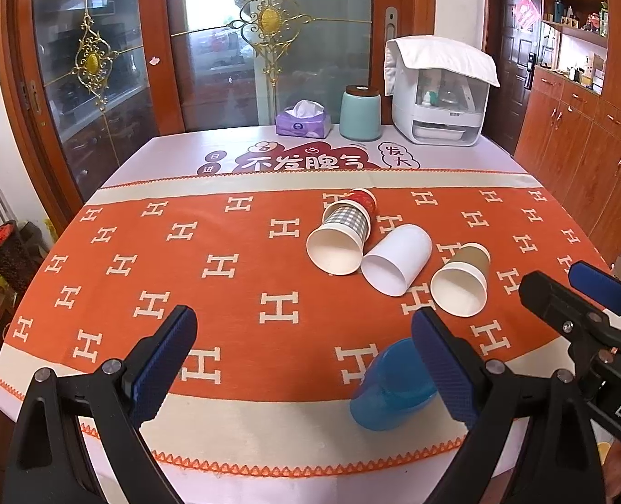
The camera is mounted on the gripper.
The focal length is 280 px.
Which is nearer to us in this shot, pixel x=218, y=22 or the brown cup at x=462, y=279?
A. the brown cup at x=462, y=279
B. pixel x=218, y=22
A

Does the orange cloth at x=221, y=268 appear deeper in the image than the purple tissue box at x=304, y=124?
A. Yes
B. No
B

Along the viewing direction, how far away is the teal canister at x=360, y=112?
A. 184.3 cm
B. 62.8 cm
C. 89.9 cm
D. 128.7 cm
B

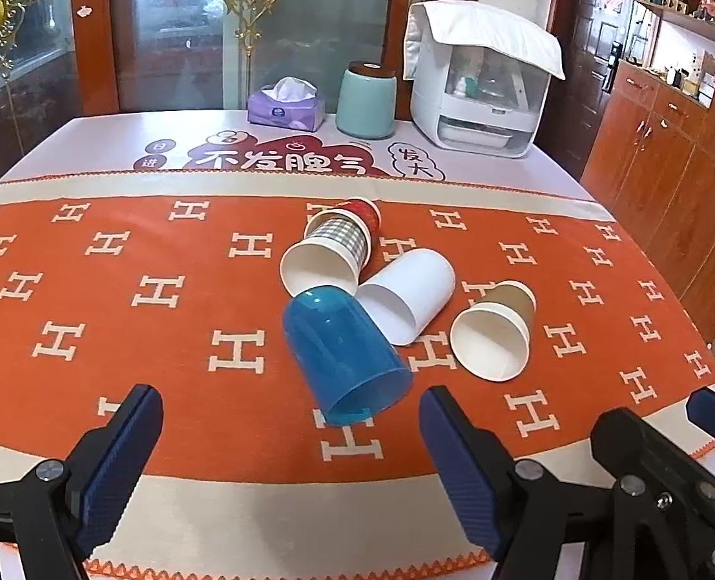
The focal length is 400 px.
Which is nearer to us in this shot, the red cup at x=365, y=212 or the purple tissue box at x=286, y=106?
A. the purple tissue box
B. the red cup
B

Does the mint green canister at x=367, y=100 appear deeper in the image than the orange cloth at x=46, y=293?
A. Yes
B. No
A

Along the viewing direction, how far away is the blue plastic cup at x=343, y=354?
A. 54.8 cm
B. 6.5 cm
C. 26.9 cm
D. 13.2 cm
C

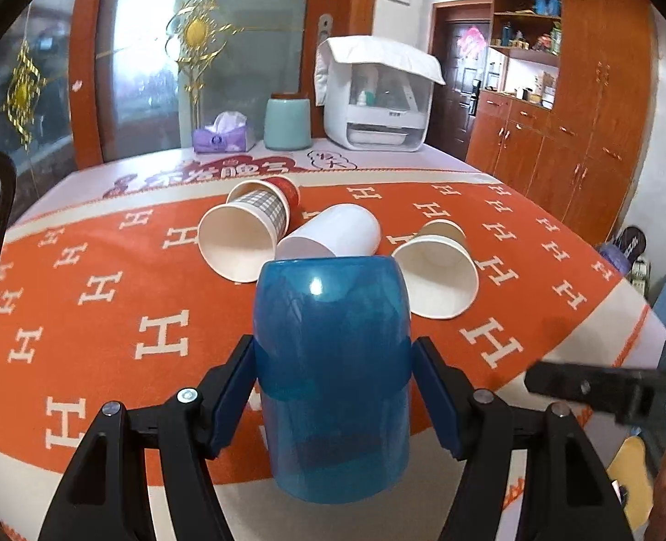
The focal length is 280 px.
Which is nearer to us in this shot, the mint green canister at x=288, y=124 or the translucent blue cup at x=333, y=379?
A. the translucent blue cup
B. the mint green canister
A

Does the worktop at x=115, y=333 appear deeper in the image than the white appliance at x=377, y=108?
A. Yes
B. No
B

Along the viewing direction, how far away is the purple tissue pack at x=221, y=135?
A. 25.5 cm
B. 55.0 cm
C. 11.9 cm
D. 118.4 cm
B

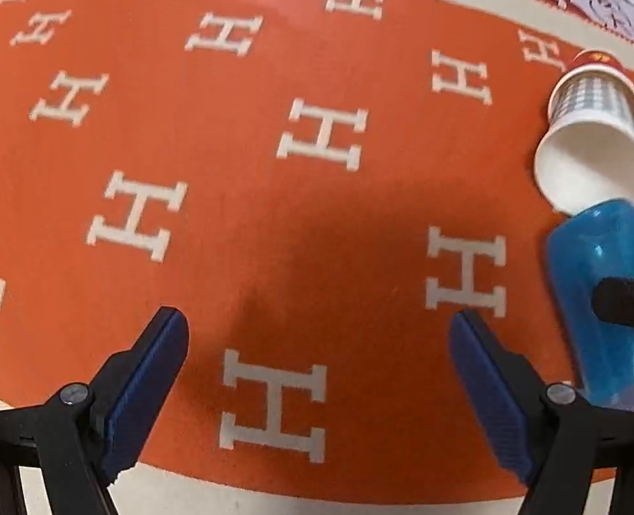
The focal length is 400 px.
Which is nearer to us in this shot, pixel x=425, y=42 or pixel x=132, y=326?
A. pixel x=132, y=326
B. pixel x=425, y=42
A

Does pixel x=408, y=308 appear deeper in the image than pixel x=284, y=128?
A. No
B. Yes
A

Along the viewing direction, how far away is pixel x=124, y=267?
A. 8.7 cm
B. 4.2 cm
C. 2.0 cm
D. 17.9 cm
D

